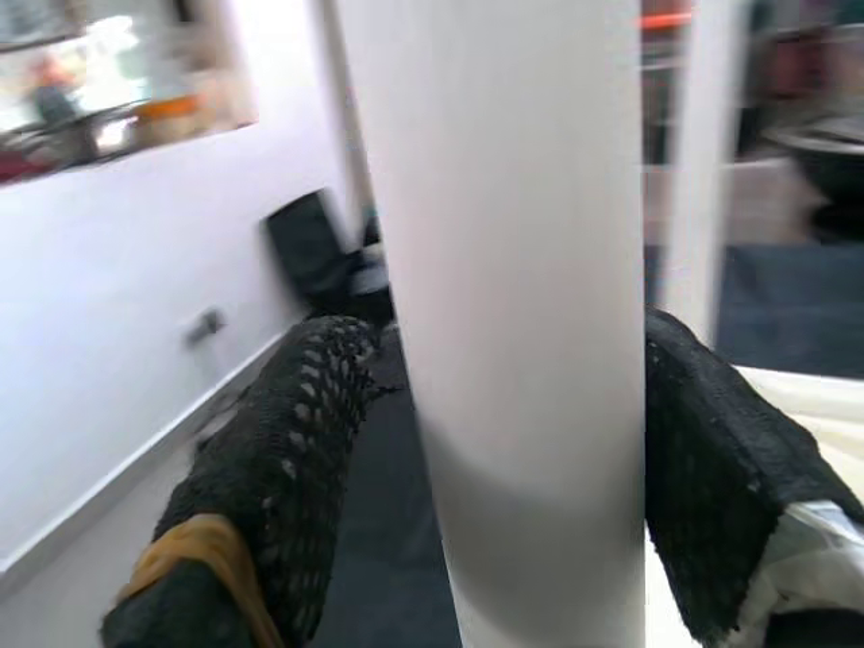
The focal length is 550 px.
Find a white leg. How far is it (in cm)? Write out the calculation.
Location: (506, 312)
Edges: (401, 325), (642, 321)
Size in pixels = √((642 - 401)² + (325 - 321)²) = 241 px
Physical size ≈ 2.9 cm
Distance from the camera = focal length × physical size / size in pixels = 550 × 2.9 / 241 = 6.6 cm
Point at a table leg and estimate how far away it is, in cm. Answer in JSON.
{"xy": [520, 336], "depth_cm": 6.1}
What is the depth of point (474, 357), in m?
0.06
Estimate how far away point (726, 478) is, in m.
0.06
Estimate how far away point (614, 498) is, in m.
0.07
